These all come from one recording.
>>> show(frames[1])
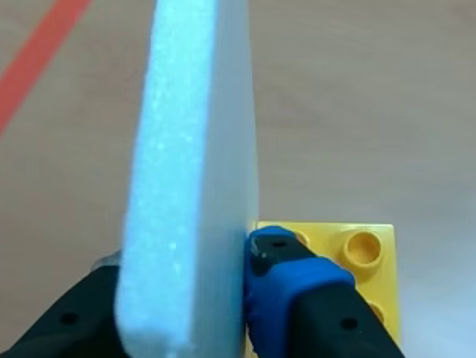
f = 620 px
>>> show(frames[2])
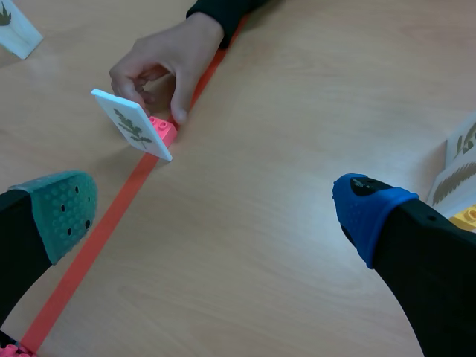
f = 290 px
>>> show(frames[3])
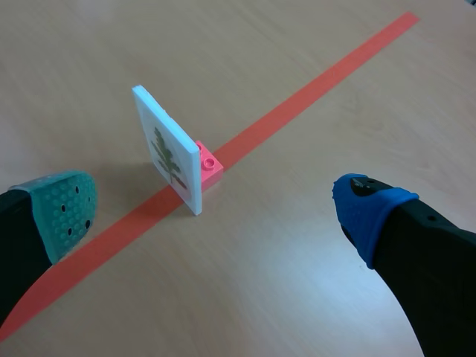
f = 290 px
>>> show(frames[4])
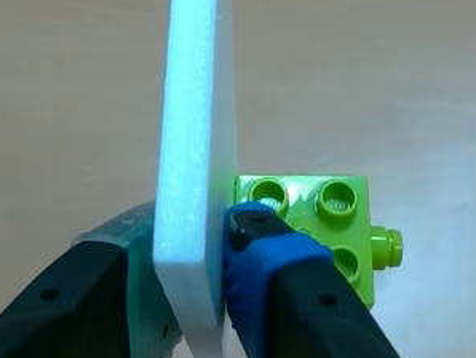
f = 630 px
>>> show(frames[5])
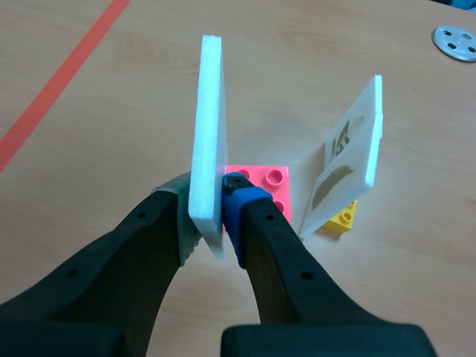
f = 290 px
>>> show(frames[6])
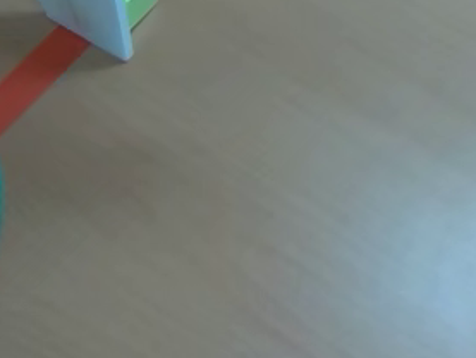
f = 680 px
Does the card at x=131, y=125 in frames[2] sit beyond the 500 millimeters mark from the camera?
No

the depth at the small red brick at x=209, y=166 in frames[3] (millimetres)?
227 millimeters

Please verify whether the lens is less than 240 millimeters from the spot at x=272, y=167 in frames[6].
No

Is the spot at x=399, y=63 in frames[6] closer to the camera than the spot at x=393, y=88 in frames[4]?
No

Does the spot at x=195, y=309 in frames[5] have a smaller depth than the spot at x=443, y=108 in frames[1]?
Yes

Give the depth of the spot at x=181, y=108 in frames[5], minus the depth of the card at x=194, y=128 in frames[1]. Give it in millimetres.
247 millimeters

